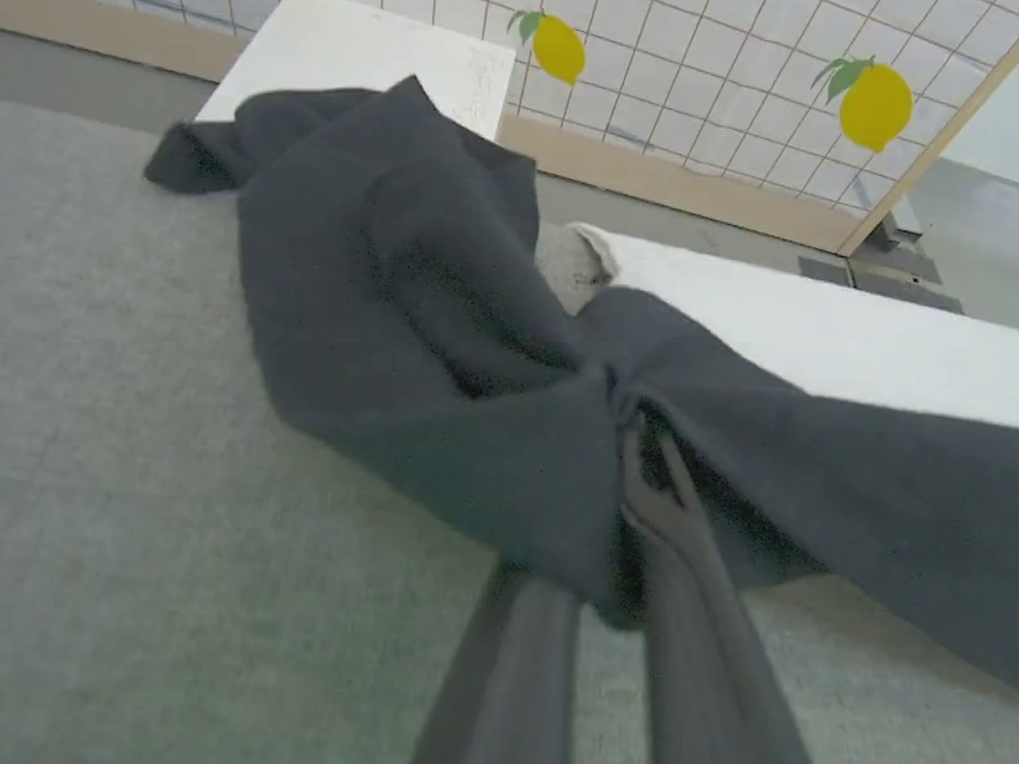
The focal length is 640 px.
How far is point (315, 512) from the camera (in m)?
0.131
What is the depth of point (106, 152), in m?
0.174
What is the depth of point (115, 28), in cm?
61.2
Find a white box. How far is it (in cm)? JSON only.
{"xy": [363, 52], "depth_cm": 55.3}
